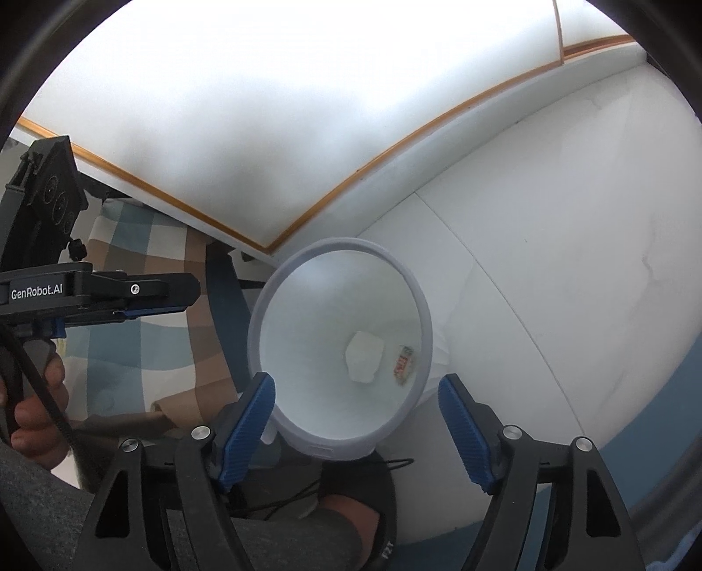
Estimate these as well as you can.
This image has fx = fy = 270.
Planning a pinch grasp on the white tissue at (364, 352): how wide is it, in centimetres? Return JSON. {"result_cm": 5.6}
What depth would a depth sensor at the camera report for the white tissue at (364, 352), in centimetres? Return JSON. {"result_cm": 41.4}
